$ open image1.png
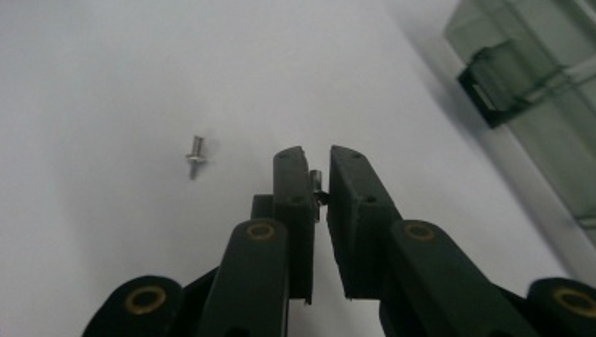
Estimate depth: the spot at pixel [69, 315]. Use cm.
14.3
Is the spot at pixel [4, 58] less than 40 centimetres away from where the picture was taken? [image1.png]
yes
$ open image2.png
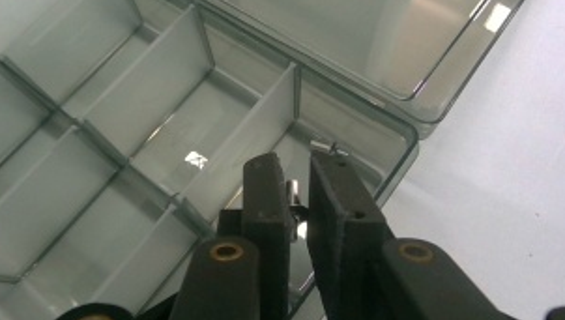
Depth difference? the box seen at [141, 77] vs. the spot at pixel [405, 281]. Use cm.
9.0
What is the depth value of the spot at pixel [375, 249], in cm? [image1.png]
7.7
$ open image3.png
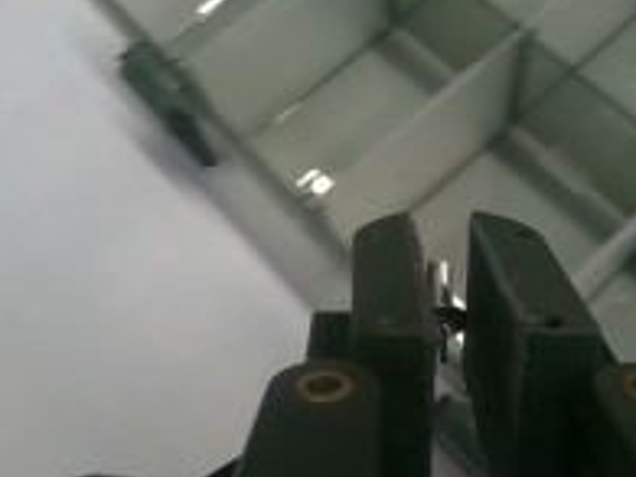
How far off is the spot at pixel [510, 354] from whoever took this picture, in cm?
7.6
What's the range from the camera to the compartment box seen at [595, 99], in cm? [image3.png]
15.1
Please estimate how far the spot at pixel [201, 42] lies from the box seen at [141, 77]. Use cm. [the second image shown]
3.3
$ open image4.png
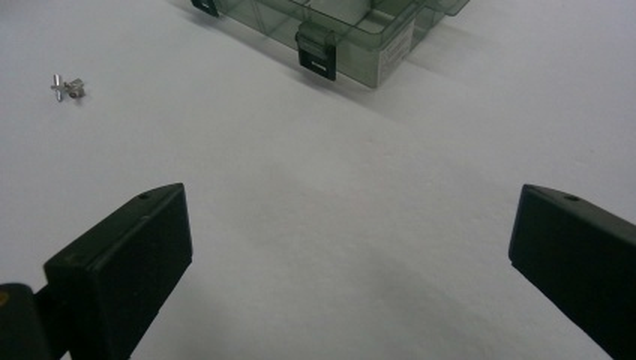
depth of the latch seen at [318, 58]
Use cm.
19.3
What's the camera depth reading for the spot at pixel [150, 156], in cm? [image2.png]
17.7
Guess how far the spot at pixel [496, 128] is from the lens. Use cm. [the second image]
17.8
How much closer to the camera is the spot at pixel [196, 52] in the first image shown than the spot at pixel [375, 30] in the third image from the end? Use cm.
3.0
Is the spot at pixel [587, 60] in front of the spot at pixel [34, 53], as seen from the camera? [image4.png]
yes
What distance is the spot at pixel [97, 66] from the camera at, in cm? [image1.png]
16.8
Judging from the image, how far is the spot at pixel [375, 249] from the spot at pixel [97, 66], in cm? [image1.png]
16.3
